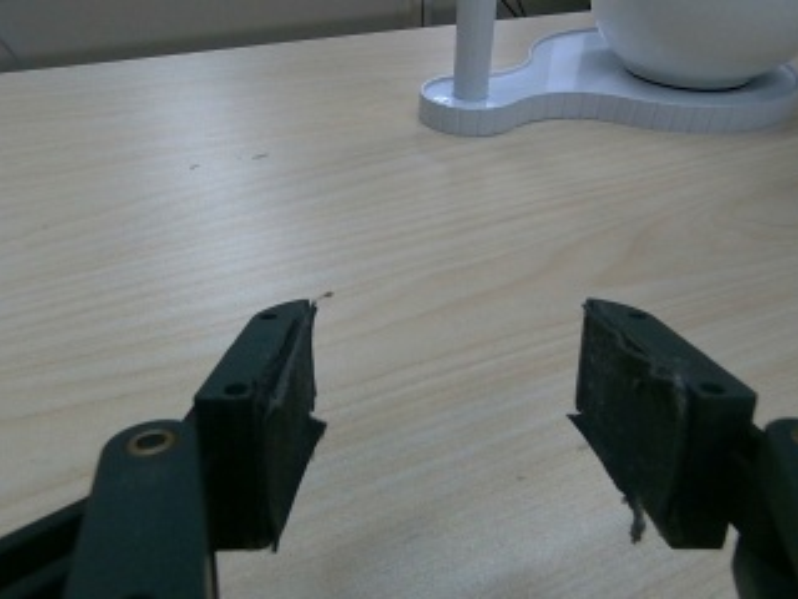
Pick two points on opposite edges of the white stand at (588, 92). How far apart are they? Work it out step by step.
Real size ≈ 17.0 cm
Edge pixels: (458, 64), (753, 129)
Apparent size = √((753 - 458)² + (129 - 64)²) = 302 px
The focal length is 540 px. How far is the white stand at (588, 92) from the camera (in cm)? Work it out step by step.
Distance = focal length · real size / apparent size = 540 · 17.0 / 302 = 30.4 cm
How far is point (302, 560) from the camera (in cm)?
12.1
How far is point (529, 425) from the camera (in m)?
0.15
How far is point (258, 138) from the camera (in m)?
0.29
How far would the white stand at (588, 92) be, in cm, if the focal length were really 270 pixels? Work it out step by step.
Distance = focal length · real size / apparent size = 270 · 17.0 / 302 = 15.2 cm
